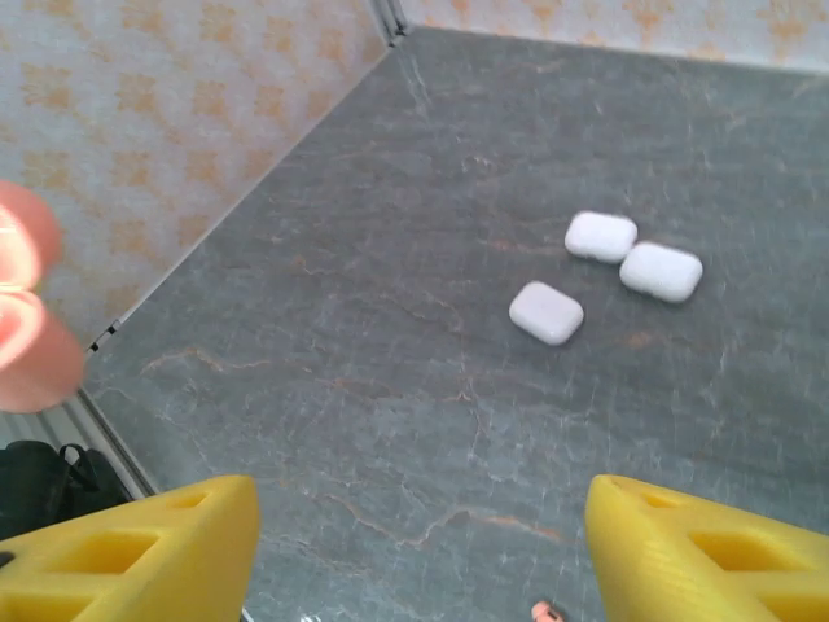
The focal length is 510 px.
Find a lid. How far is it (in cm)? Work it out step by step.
Location: (30, 232)
Opposite edges: (30, 192), (30, 288)
Size in the image = 288 − 192 = 96 px
Physical size ≈ 1.9 cm
Distance from the camera = focal length × physical size / size in the image = 510 × 1.9 / 96 = 10.1 cm
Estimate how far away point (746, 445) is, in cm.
34.5
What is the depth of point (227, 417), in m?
0.510
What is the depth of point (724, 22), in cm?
53.6
